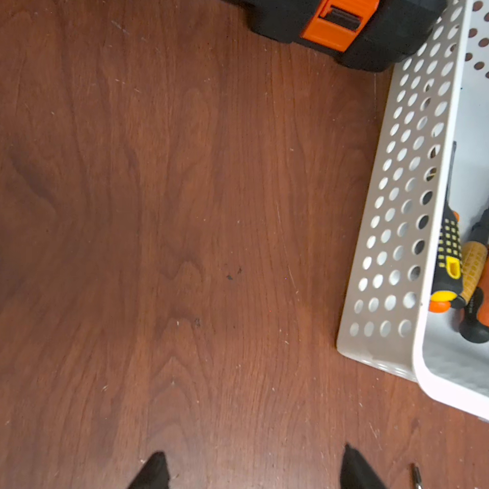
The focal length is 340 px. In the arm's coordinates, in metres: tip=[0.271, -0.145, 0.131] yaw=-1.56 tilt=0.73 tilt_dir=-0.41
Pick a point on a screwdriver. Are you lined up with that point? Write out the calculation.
Screwdriver: pixel (474, 249)
Spot straight below the gripper: (186, 392)
Offset right in the picture ≈ 0.232 m
Offset up in the picture ≈ 0.098 m
Picture right, in the arm's axes = (cos(yaw), sin(yaw)) = (cos(-1.56), sin(-1.56)) = (0.011, -1.000)
Picture up, in the arm's axes = (-sin(yaw), cos(yaw)) = (1.000, 0.011)
Move = offset right × picture right + offset up × picture up = 0.232 × (0.011, -1.000) + 0.098 × (1.000, 0.011) = (0.101, -0.231) m
New position = tip + move = (0.271, -0.145) + (0.101, -0.231) = (0.372, -0.376) m
Distance to move = √(0.101² + (-0.231)²) = 0.252 m
Lined up (within 0.02 m)? 0.252 ≥ 0.02, so no
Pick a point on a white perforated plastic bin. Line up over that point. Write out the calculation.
White perforated plastic bin: pixel (474, 94)
Spot straight below the gripper: (186, 392)
Offset right in the picture ≈ 0.272 m
Offset up in the picture ≈ 0.250 m
Picture right, in the arm's axes = (cos(yaw), sin(yaw)) = (cos(-1.56), sin(-1.56)) = (0.011, -1.000)
Picture up, in the arm's axes = (-sin(yaw), cos(yaw)) = (1.000, 0.011)
Move = offset right × picture right + offset up × picture up = 0.272 × (0.011, -1.000) + 0.250 × (1.000, 0.011) = (0.253, -0.269) m
New position = tip + move = (0.271, -0.145) + (0.253, -0.269) = (0.524, -0.414) m
Distance to move = √(0.253² + (-0.269)²) = 0.369 m
Lined up before moving (within 0.02 m)? 0.369 ≥ 0.02, so no
